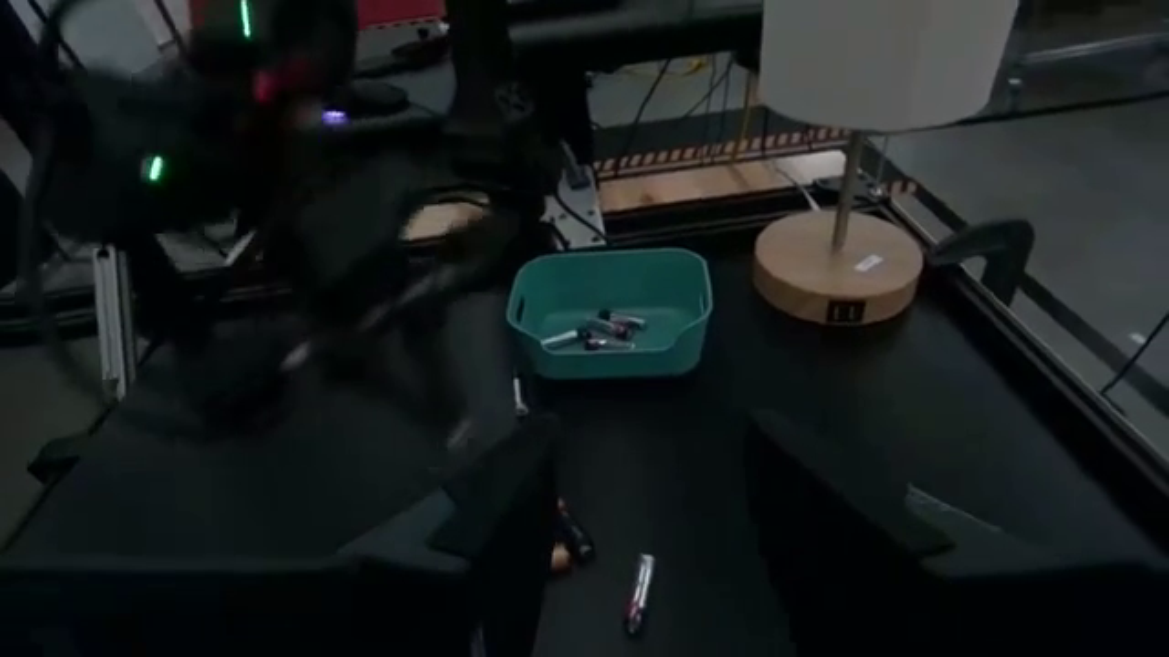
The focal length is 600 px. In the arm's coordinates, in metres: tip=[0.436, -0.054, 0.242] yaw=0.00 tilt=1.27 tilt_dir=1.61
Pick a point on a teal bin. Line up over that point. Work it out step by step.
Teal bin: pixel (647, 283)
Where the gripper would land: below the picture
Offset right in the picture ≈ 0.014 m
Offset up in the picture ≈ 0.355 m
Picture right, in the arm's axes = (cos(yaw), sin(yaw)) = (cos(0.00), sin(0.00)) = (1.000, 0.000)
Picture up, in the arm's axes = (-sin(yaw), cos(yaw)) = (0.000, 1.000)
Move = offset right × picture right + offset up × picture up = 0.014 × (1.000, 0.000) + 0.355 × (0.000, 1.000) = (0.014, 0.355) m
Target = tip + move = (0.436, -0.054) + (0.014, 0.355) = (0.450, 0.301) m
Length of the move = √(0.014² + 0.355²) = 0.355 m
Lined up already (within 0.02 m)? 0.355 ≥ 0.02, so no
